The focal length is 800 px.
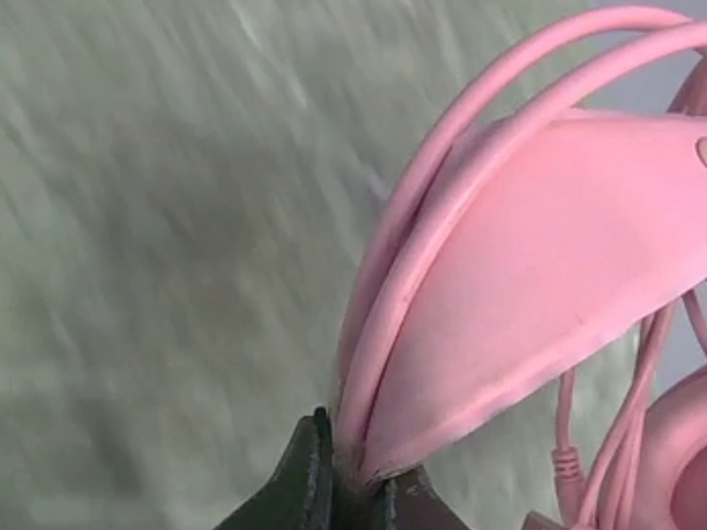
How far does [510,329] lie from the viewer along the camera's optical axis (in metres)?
0.120

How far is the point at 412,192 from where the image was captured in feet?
0.441

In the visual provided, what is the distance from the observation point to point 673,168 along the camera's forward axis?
5.66 inches

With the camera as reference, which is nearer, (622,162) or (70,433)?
(622,162)

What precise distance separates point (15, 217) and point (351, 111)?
0.447 ft

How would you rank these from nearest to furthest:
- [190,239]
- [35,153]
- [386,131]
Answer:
1. [35,153]
2. [190,239]
3. [386,131]

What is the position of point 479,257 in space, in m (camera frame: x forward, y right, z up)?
(0.127, 0.020, 0.001)

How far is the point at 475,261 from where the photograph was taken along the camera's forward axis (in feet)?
0.417

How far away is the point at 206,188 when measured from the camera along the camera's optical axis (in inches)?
11.46

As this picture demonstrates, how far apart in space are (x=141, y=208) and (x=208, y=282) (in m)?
0.036

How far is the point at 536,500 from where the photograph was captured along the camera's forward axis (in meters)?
0.425

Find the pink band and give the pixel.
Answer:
(567, 249)

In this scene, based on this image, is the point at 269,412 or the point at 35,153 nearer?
the point at 35,153

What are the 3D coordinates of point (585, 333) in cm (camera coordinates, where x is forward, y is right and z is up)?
(12.0, 3.6, -1.0)

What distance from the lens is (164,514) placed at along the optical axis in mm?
290

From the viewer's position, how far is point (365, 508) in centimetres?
9.5

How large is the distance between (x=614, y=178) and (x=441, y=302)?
40 millimetres
